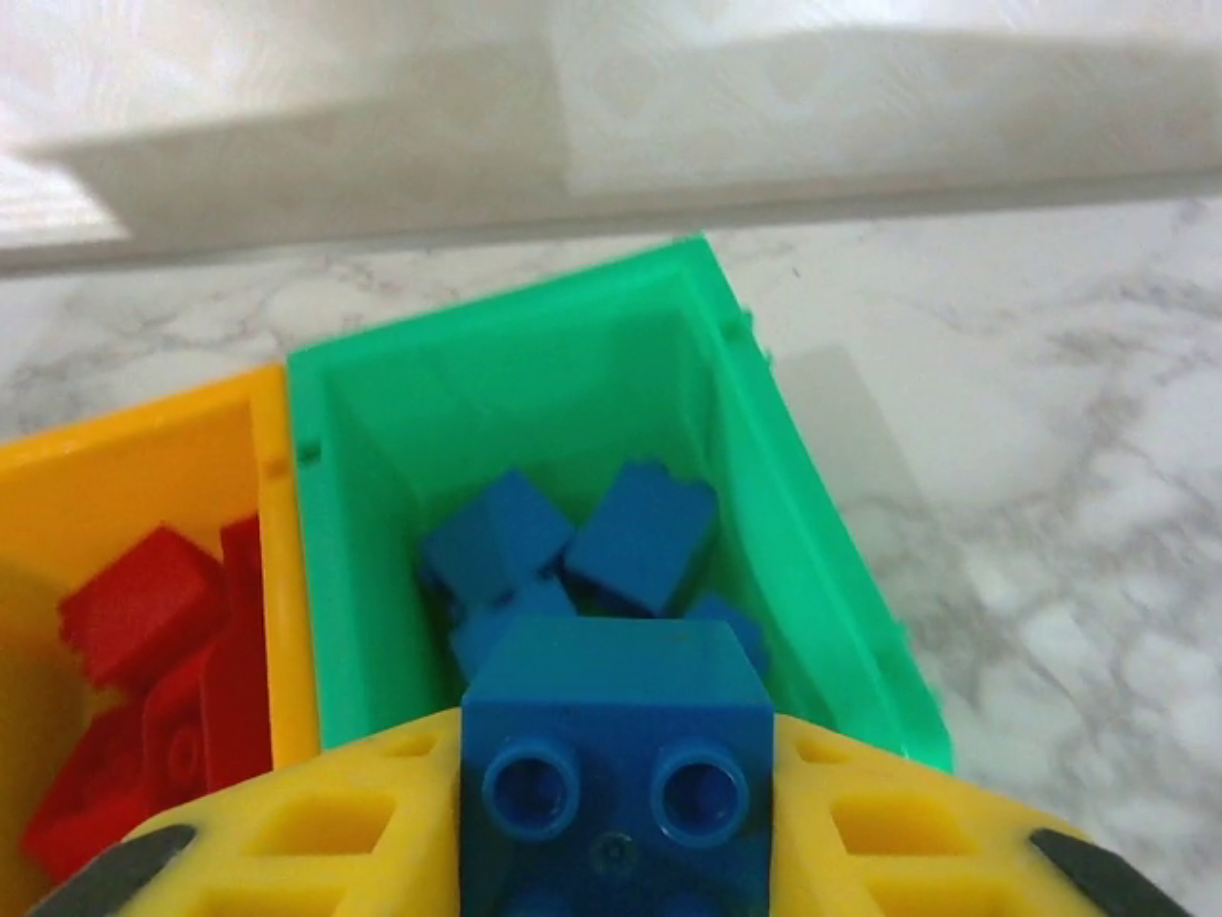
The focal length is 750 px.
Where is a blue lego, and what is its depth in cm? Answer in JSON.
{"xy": [617, 797], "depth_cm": 7.5}
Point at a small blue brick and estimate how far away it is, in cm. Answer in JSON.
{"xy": [506, 535], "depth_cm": 22.0}
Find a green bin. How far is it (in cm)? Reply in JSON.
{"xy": [600, 367], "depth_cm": 22.6}
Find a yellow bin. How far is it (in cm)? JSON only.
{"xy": [197, 459], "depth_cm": 21.3}
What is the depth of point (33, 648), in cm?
23.1
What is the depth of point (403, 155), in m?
0.303
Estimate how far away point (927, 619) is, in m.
0.231
